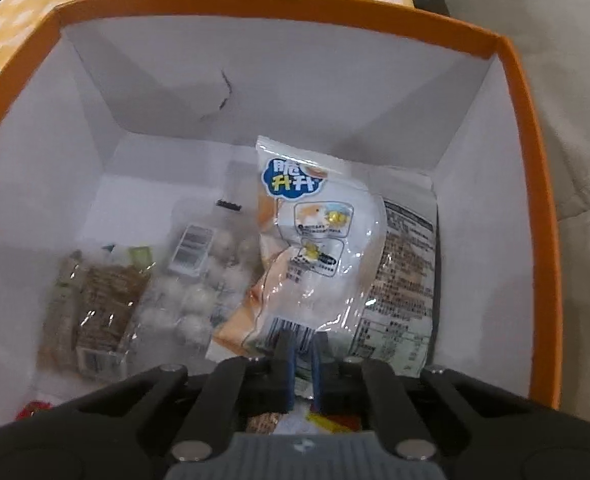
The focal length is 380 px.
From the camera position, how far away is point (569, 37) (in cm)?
32.8

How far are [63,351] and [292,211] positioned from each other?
0.451 ft

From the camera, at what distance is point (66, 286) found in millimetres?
175

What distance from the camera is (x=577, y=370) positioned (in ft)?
0.823

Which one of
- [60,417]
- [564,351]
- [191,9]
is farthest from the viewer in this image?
[564,351]

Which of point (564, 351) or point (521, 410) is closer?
point (521, 410)

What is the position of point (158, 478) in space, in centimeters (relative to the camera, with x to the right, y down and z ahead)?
(-2.2, 3.7, 4.8)

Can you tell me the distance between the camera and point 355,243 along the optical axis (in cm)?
16.4

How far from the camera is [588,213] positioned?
10.89 inches

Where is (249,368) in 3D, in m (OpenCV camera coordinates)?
(-0.011, 0.031, 0.089)

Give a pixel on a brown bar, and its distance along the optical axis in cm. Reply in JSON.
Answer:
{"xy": [96, 304], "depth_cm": 16.9}

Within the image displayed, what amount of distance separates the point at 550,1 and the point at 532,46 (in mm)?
107

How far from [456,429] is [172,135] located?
22.1 centimetres

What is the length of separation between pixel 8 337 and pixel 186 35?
0.553ft

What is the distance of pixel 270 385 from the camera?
84 mm

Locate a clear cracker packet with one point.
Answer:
[305, 233]

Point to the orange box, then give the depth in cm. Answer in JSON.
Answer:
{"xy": [529, 161], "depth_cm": 10.4}

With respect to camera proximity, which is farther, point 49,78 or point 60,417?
point 49,78

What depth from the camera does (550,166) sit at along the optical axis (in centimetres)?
32.2

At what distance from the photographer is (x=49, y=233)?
17.6 cm
